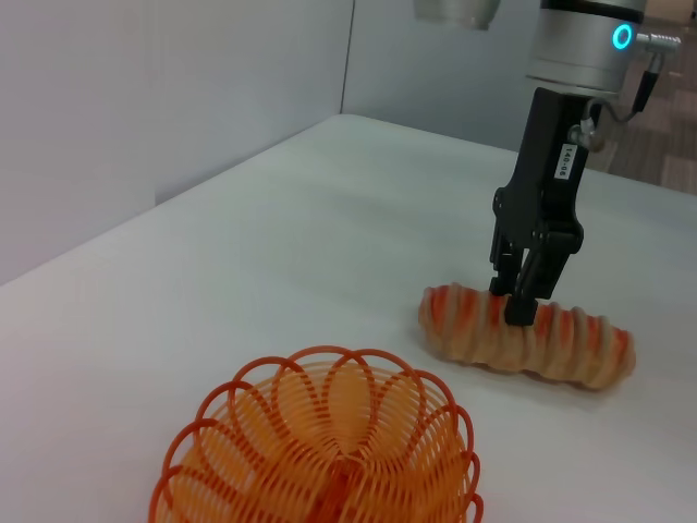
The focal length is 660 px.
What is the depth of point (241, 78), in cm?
65.0
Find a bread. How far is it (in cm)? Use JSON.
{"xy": [567, 344], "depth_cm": 41.2}
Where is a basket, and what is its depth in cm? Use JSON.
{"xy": [327, 435], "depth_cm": 34.9}
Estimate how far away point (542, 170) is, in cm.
37.4
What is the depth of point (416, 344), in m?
0.452
